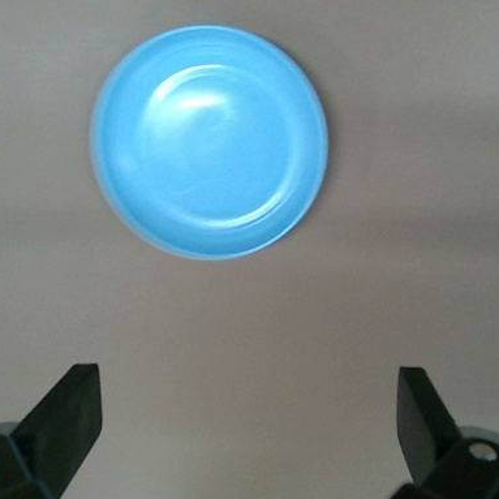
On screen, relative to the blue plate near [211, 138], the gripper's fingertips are lower.
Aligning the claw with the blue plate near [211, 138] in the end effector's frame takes 5.1 cm to the left and 9.4 cm up.
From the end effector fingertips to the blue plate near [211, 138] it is 31.3 cm.
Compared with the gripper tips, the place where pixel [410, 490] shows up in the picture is lower.
